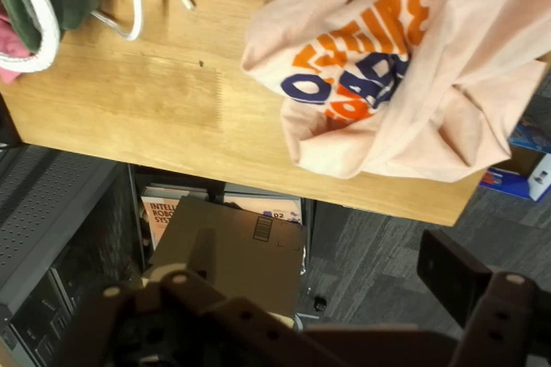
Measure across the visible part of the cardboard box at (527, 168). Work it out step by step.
Real span ≈ 18.4 cm
Edge pixels: (511, 194), (548, 138)
Span in pixels = √((548 - 511)² + (194 - 138)²) = 67 px
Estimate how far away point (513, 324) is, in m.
0.09
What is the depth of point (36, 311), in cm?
108.0
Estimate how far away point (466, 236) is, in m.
1.37
